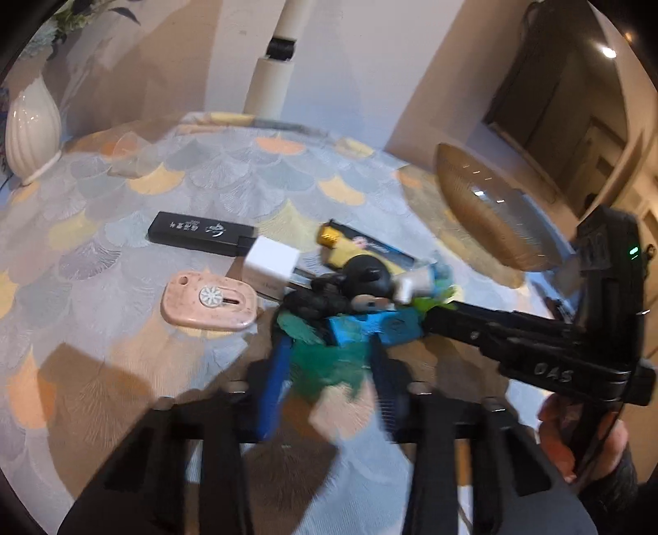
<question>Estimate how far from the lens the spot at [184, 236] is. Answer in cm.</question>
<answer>About 14.7 cm.</answer>
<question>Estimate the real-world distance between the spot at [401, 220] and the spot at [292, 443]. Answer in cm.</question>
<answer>My estimate is 23.5 cm.</answer>
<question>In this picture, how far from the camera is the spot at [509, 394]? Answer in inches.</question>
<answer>6.4 in.</answer>
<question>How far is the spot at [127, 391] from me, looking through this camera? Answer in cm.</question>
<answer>About 8.7 cm from the camera.</answer>
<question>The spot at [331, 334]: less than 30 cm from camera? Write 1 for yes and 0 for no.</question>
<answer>1</answer>
